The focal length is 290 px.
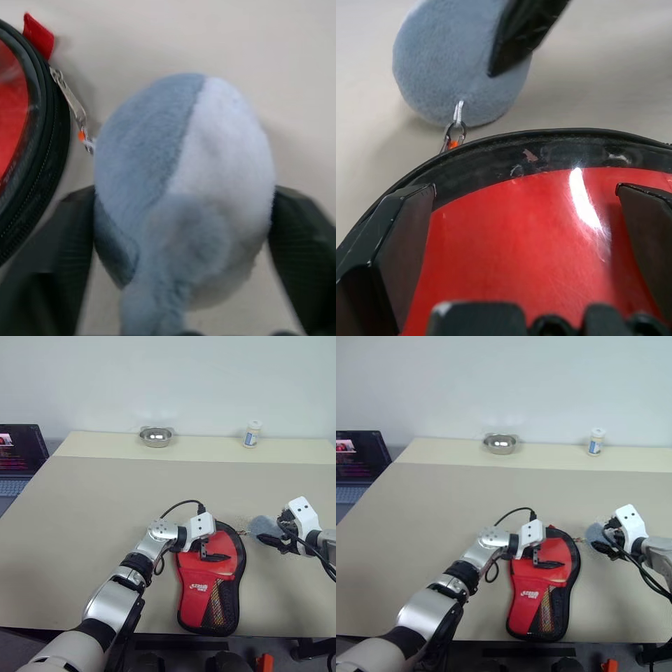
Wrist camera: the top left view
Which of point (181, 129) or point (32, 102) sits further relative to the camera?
point (32, 102)

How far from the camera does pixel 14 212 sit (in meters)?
0.127

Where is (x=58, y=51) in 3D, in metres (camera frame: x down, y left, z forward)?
(-0.079, 0.074, 0.186)

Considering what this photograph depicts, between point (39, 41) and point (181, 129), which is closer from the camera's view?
point (181, 129)

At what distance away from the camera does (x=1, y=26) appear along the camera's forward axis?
17.1 cm

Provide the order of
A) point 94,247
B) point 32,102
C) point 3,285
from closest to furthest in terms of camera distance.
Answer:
point 3,285 → point 94,247 → point 32,102

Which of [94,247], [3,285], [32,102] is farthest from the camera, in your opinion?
[32,102]

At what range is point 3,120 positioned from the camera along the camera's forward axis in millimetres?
147

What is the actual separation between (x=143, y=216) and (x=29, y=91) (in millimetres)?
120

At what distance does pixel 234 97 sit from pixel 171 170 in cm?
3.7

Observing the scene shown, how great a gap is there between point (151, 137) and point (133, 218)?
0.89 inches

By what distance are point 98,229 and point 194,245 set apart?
2.9cm

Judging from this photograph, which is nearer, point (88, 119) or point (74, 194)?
point (74, 194)

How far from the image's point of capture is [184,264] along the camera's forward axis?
6.8cm

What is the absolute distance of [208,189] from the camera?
0.242ft

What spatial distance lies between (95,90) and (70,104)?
0.067 feet

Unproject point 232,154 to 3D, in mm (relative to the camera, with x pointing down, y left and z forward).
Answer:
(-4, -18, 79)

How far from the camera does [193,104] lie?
0.080 meters

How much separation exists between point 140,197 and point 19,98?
117 mm

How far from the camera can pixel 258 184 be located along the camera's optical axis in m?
0.081

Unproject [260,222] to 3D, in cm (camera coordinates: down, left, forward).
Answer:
(1.5, -2.5, 8.0)

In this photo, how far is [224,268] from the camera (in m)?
0.073

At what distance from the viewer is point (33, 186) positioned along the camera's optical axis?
0.133 meters
